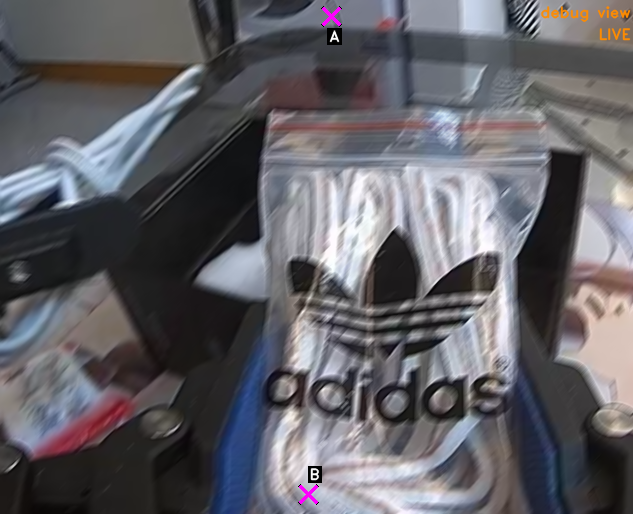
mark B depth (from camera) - 9.2 centimetres
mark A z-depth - 115.7 centimetres
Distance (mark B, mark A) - 121.1 centimetres
